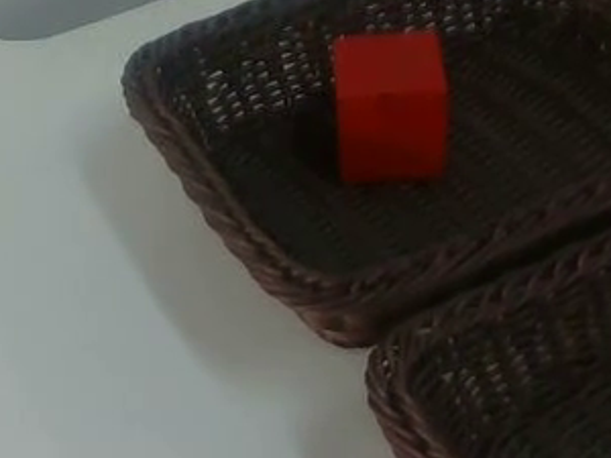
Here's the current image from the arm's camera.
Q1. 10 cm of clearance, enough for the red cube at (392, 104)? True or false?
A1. True.

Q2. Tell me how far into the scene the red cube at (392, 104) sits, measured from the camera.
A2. 0.557 m.

